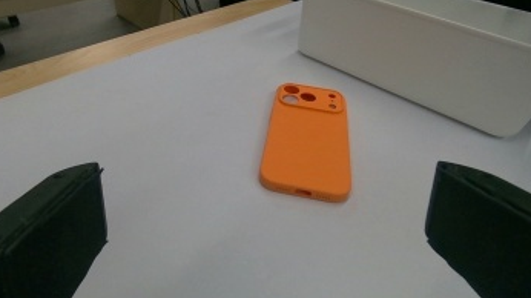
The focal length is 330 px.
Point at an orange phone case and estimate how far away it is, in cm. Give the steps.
Location: (306, 157)
Endpoints: (268, 134), (348, 149)
Size in the image = √((348 - 268)² + (149 - 134)²) = 81 px
Real size ≈ 7.2 cm
Distance = focal length × real size / size in the image = 330 × 7.2 / 81 = 29.3 cm
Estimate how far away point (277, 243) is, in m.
0.236
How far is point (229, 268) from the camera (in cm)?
22.0
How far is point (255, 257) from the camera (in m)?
0.227
